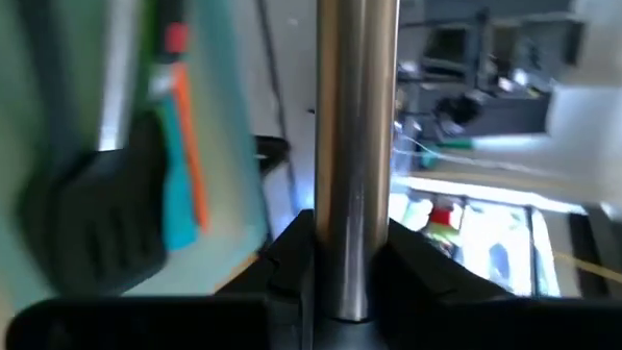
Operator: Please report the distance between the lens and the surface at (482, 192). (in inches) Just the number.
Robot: 173.1
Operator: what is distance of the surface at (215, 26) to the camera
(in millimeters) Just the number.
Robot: 269
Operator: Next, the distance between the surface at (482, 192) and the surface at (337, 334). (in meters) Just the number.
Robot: 4.868
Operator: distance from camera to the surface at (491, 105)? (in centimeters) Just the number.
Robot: 375.3
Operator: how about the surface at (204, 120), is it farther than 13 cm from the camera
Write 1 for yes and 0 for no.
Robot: 1
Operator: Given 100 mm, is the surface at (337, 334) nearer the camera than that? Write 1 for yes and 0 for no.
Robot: 1
